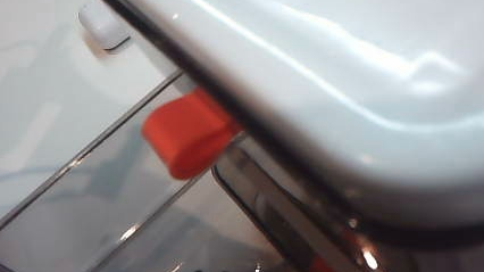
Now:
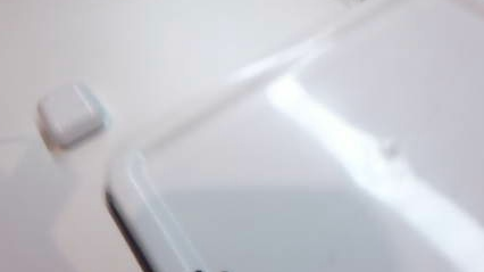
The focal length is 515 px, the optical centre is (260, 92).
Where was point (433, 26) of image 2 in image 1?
out of view
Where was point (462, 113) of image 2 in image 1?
out of view
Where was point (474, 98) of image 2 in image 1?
out of view
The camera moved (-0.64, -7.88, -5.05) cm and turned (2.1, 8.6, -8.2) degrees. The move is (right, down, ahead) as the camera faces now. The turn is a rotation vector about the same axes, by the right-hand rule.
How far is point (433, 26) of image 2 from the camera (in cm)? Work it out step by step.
Same point in image 1: out of view, so can't triangulate
Estimated depth ≈ 20.7 cm
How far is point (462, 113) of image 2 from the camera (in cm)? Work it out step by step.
Same point in image 1: out of view, so can't triangulate
Estimated depth ≈ 17.7 cm
